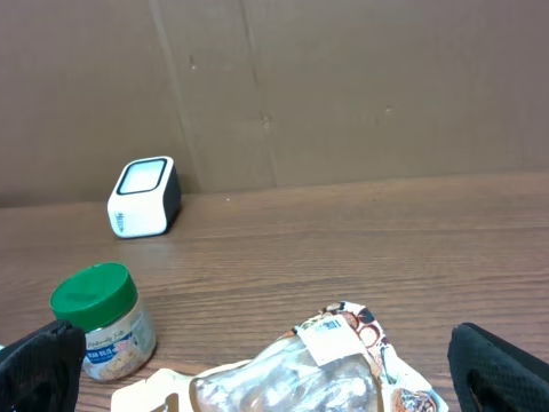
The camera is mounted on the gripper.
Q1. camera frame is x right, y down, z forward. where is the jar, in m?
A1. [-0.144, 0.077, 0.299]

